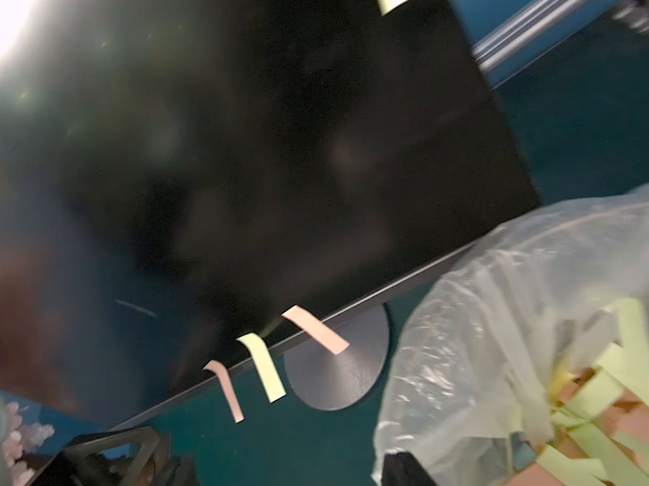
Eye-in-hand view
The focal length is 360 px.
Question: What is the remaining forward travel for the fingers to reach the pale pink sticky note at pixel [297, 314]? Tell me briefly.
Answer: Approximately 23.5 centimetres.

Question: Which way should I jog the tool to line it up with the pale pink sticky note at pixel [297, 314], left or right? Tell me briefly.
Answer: The pale pink sticky note at pixel [297, 314]? right.

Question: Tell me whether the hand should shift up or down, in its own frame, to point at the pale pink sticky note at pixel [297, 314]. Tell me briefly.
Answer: Move down.

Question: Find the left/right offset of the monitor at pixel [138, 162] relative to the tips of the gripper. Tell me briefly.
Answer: Best guess: 9.6 centimetres to the left.

